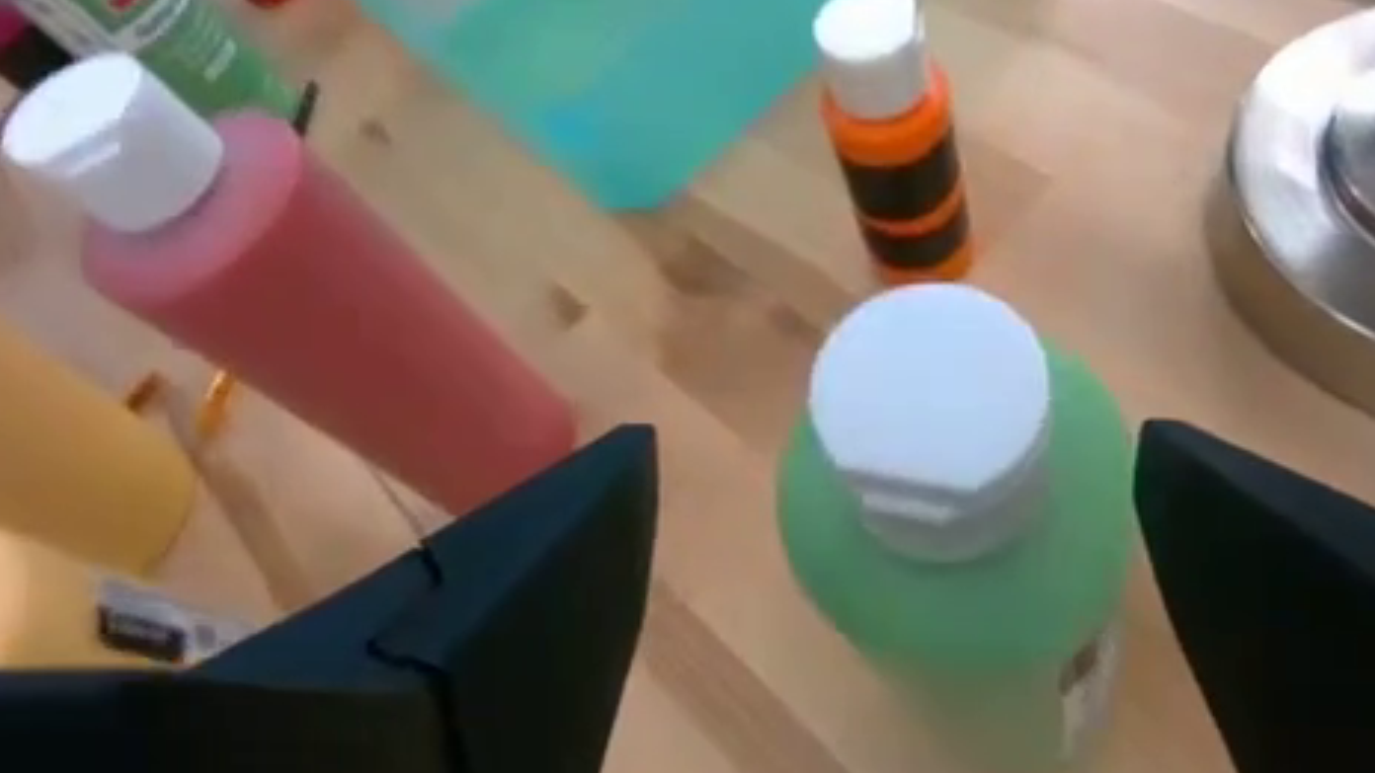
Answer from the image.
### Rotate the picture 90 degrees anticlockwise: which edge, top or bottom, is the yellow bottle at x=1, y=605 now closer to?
bottom

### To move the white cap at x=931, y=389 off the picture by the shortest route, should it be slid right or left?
right

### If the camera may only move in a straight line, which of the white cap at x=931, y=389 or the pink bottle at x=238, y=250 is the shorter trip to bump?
the white cap

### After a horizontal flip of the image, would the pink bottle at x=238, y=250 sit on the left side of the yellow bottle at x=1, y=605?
yes

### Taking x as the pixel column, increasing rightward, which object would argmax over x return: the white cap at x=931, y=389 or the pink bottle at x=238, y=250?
the white cap

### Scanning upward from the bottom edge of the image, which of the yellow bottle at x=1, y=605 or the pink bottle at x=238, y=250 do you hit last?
the pink bottle

